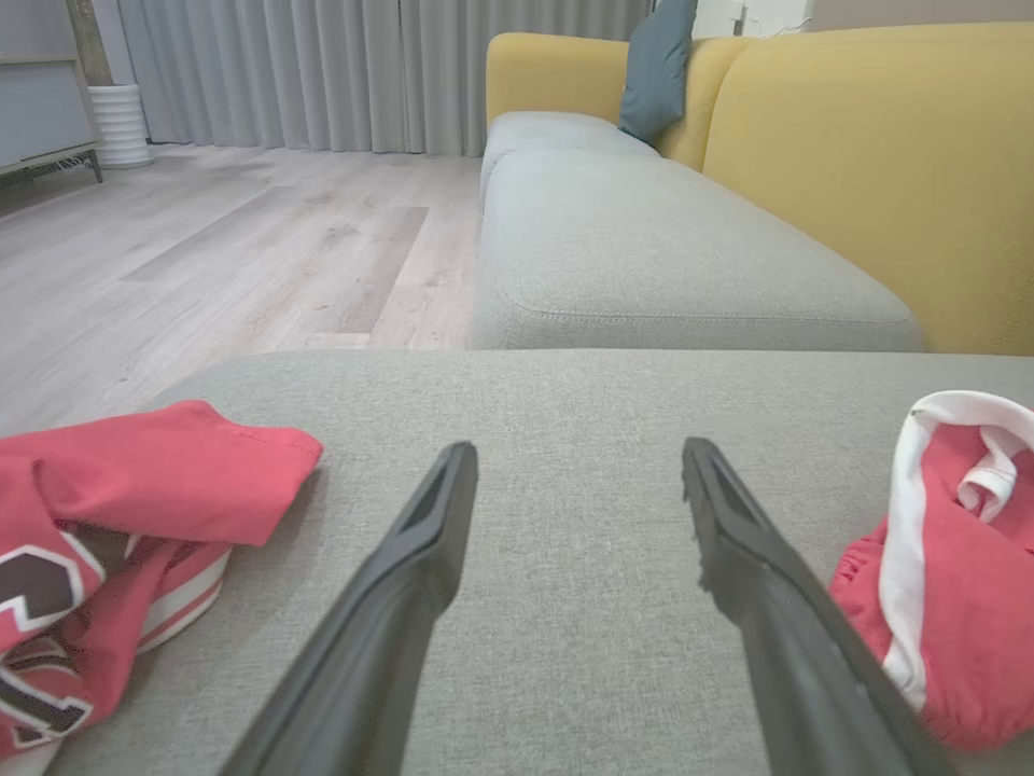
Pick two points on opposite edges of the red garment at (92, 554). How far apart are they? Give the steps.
Physical size ~ 9.2 cm
Endpoints: (67, 428), (121, 693)
Size in pixels = sqrt((121 - 67)**2 + (693 - 428)**2) = 270 px
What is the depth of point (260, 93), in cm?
306.3
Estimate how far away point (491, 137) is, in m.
1.897
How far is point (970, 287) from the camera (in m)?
0.638
